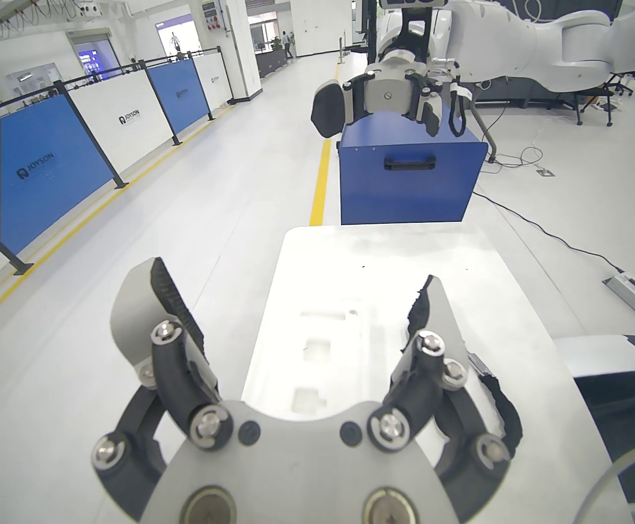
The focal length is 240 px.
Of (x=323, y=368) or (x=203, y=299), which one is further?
(x=203, y=299)

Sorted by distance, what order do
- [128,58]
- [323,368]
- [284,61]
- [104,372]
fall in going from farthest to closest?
[284,61], [128,58], [104,372], [323,368]

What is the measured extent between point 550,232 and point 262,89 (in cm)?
712.6

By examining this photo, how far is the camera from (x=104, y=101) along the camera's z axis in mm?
2567

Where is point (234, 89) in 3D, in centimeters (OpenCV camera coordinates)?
(-162.0, -412.6, 537.6)

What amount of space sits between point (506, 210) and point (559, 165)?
3.607 ft

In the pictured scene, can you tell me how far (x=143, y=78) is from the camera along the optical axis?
3.077 meters

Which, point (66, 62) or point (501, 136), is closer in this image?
point (501, 136)

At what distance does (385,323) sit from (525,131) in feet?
12.041

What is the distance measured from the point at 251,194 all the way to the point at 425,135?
6.028ft

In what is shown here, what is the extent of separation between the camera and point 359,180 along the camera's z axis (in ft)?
2.466

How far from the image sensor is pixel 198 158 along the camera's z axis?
3.224 metres

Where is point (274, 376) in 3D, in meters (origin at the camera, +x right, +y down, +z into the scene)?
(-0.053, 0.201, 0.429)

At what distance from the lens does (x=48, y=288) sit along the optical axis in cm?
168.8

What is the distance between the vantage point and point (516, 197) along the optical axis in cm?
177.2

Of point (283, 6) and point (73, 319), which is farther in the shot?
point (283, 6)

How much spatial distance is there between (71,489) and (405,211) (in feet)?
5.355

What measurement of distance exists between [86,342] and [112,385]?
0.407 metres

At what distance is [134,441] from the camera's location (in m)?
0.064

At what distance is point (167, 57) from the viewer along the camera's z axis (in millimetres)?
3563

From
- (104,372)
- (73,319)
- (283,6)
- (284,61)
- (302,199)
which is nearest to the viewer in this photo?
(104,372)

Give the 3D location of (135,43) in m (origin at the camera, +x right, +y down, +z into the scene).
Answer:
(-3.404, -4.513, 4.360)

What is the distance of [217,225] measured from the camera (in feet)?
6.487
